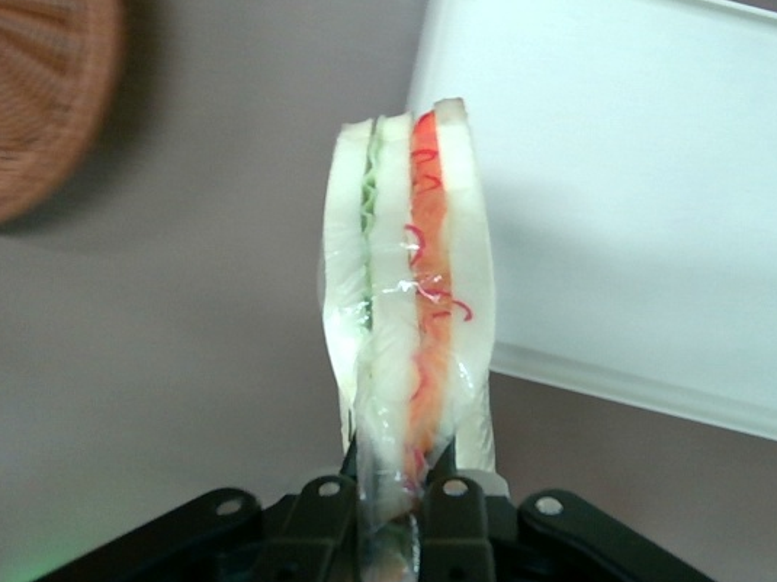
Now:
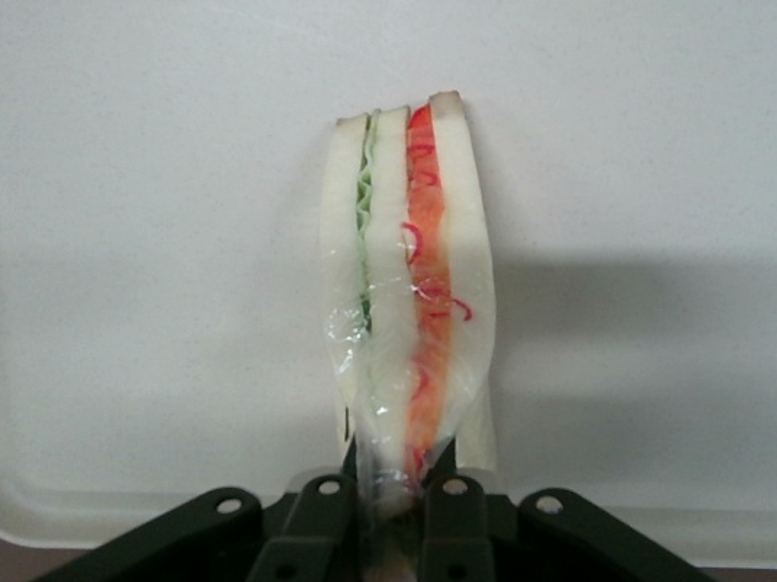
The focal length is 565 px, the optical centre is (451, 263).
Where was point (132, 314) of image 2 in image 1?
[496, 232]
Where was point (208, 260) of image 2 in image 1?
[551, 212]
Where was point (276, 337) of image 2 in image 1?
[574, 263]
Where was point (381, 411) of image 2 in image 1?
moved
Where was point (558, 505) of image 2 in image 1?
on the gripper
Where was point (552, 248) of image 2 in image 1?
[745, 250]
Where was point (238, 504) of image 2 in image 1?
on the gripper
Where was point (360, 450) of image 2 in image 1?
on the gripper
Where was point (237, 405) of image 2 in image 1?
[538, 296]
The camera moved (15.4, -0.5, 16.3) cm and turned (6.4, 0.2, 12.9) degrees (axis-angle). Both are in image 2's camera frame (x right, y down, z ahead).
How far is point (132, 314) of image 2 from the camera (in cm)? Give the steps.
Match in image 1: (496, 232)
Lens distortion: small
With the camera's turn undone = (496, 232) rotated by (-6.4, -0.2, -12.9) degrees = (493, 286)
Parallax in x = 493 - 132 = 361 px
Pixels from centre = 493 - 451 = 42 px
Depth = (focal length * move right - pixels from centre * move ahead) / parallax = (565 * 15.4 - 42 * 16.3) / 361 = (8701 - 684.6) / 361 = 8016.4 / 361 = 22.2 cm
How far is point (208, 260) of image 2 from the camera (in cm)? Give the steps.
Match in image 1: (551, 212)
Lens distortion: small
With the camera's turn undone = (551, 212) rotated by (-6.4, -0.2, -12.9) degrees = (542, 254)
Parallax in x = 542 - 208 = 334 px
Pixels from centre = 542 - 451 = 91 px
Depth = (focal length * move right - pixels from centre * move ahead) / parallax = (565 * 15.4 - 91 * 16.3) / 334 = (8701 - 1483.3) / 334 = 7217.7 / 334 = 21.6 cm
